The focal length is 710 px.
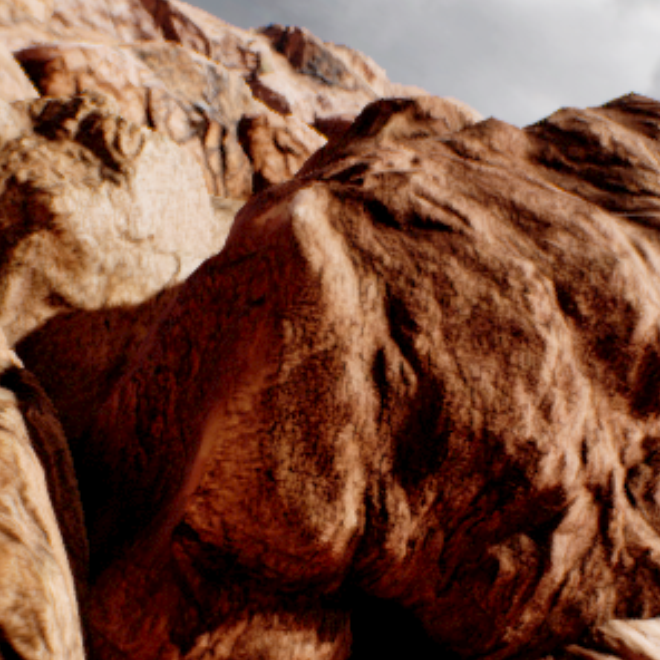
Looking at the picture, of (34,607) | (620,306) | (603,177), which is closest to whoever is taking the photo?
(34,607)

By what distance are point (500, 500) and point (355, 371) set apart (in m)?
2.84

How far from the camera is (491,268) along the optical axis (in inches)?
476

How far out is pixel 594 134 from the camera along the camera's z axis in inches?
695

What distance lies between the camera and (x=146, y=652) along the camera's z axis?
906 cm

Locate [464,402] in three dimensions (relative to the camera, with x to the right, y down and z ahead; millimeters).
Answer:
(2007, 1117, 10496)

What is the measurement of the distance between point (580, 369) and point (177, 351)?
6.83 meters

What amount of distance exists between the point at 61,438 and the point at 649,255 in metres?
11.4

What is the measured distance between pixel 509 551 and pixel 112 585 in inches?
236

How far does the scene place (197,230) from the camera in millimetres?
23869

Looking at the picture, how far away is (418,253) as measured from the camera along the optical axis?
12125 millimetres

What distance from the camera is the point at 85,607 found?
995cm

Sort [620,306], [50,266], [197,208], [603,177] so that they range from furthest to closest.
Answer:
[197,208] > [50,266] > [603,177] > [620,306]

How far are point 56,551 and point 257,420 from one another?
10.3ft

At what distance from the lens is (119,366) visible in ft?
69.7

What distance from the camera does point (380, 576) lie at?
9.79 m

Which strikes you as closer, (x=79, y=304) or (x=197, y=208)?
(x=79, y=304)

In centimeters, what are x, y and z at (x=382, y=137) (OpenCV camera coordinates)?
(136, -473, 1915)

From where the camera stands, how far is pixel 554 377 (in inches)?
440

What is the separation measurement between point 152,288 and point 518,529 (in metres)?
14.9

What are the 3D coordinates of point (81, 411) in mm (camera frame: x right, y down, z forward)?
(-7045, 2410, 20311)

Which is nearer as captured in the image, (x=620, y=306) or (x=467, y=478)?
(x=467, y=478)

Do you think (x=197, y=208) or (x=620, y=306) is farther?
(x=197, y=208)
